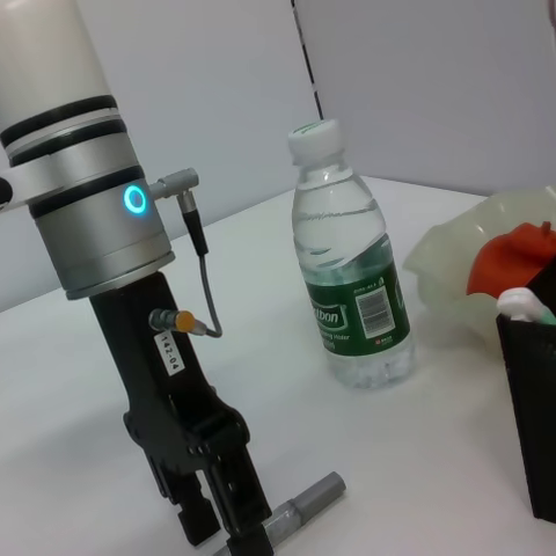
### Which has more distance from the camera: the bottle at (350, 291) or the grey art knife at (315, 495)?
Looks like the bottle.

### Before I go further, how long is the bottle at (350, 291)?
About 18.0 centimetres, I think.

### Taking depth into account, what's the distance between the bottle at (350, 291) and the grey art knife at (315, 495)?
approx 13.2 centimetres

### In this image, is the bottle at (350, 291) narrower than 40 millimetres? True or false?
False.

